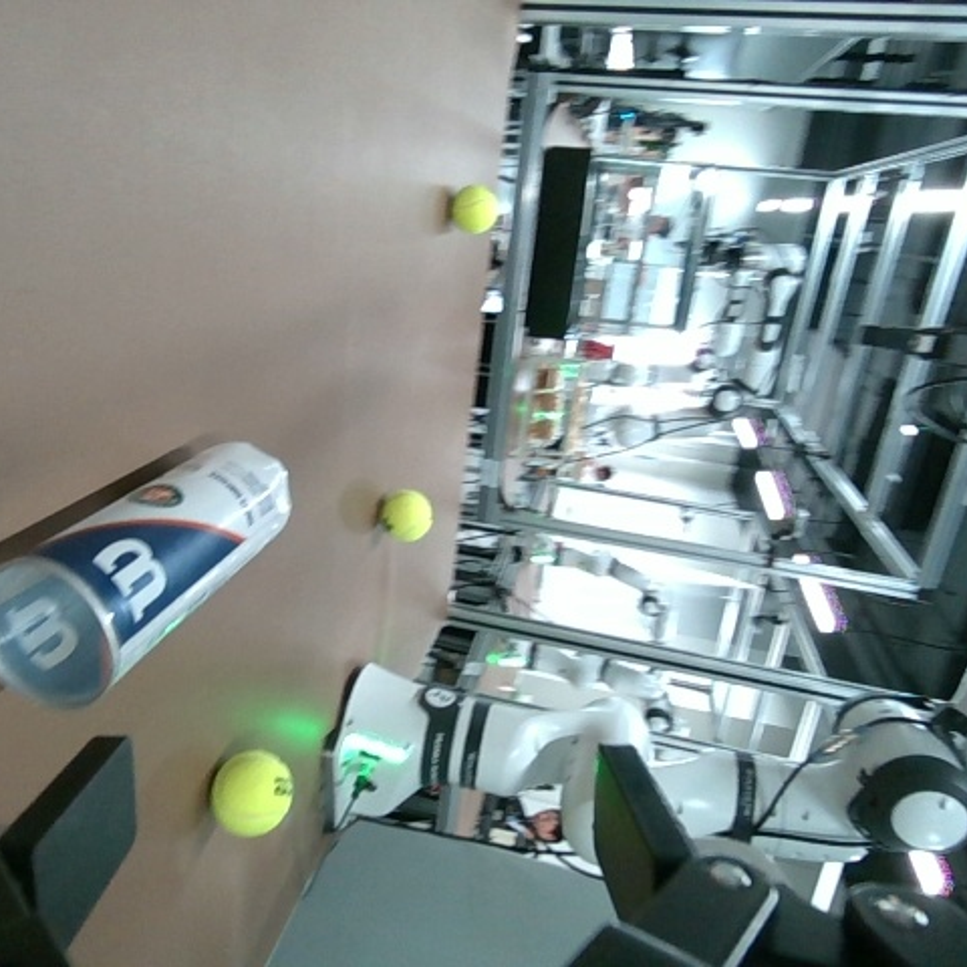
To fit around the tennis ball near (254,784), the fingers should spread 2.6 in.
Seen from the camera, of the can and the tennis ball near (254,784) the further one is the tennis ball.
